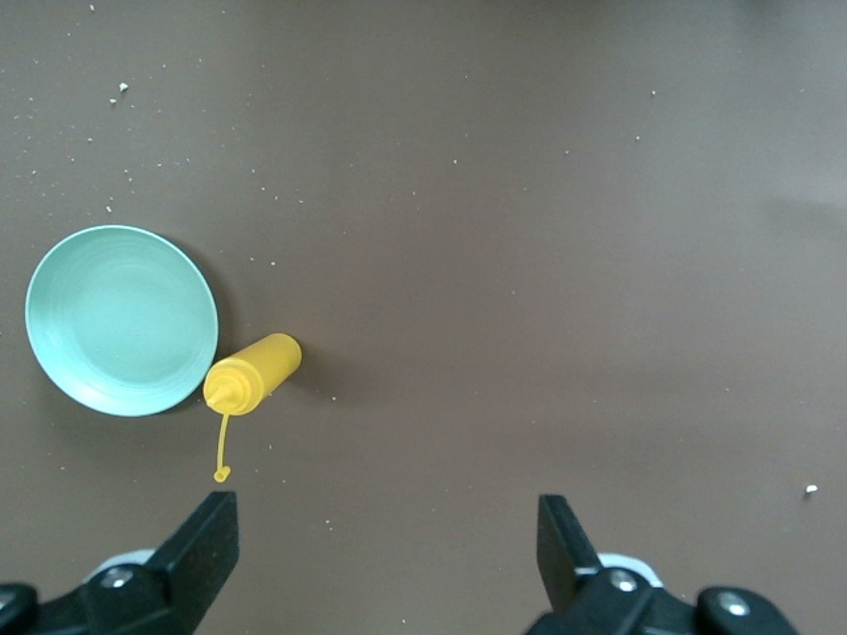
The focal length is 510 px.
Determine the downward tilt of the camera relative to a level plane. Approximately 82 degrees.
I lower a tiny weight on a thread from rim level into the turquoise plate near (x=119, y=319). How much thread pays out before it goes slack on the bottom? Approximately 0.021 meters.
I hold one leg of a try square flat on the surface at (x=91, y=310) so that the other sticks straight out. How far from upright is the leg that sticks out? Approximately 2 degrees.
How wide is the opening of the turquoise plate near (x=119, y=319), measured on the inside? Approximately 0.186 meters.
